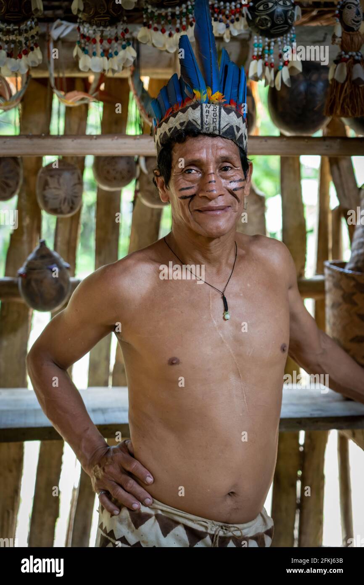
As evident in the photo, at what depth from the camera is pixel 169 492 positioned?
173 cm

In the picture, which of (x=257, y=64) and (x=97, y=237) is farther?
(x=97, y=237)

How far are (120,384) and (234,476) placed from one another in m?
1.53

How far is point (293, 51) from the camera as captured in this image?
222 centimetres

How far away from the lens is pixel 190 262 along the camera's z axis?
1.78 m

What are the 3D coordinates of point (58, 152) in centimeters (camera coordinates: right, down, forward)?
(-45, -51, 235)

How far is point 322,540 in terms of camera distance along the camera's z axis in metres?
3.25

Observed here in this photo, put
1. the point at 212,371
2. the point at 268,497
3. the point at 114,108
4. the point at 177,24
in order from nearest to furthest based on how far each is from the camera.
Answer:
1. the point at 212,371
2. the point at 177,24
3. the point at 114,108
4. the point at 268,497

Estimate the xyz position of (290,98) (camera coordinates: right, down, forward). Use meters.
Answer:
(0.42, -0.75, 2.49)

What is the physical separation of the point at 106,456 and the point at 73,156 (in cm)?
139

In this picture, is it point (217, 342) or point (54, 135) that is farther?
point (54, 135)

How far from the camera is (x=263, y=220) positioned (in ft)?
10.2

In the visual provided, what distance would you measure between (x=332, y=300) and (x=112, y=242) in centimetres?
117

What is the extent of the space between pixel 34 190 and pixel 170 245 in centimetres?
140

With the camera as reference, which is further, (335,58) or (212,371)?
(335,58)

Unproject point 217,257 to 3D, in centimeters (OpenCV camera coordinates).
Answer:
(10, -10, 177)

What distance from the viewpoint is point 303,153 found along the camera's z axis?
2424 millimetres

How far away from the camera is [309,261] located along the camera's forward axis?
6098mm

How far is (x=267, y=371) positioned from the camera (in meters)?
1.78

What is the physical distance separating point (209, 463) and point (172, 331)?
0.36 meters

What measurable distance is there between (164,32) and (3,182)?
35.2 inches

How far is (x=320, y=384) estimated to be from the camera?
2.55 meters

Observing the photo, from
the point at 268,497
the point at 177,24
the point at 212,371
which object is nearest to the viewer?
the point at 212,371
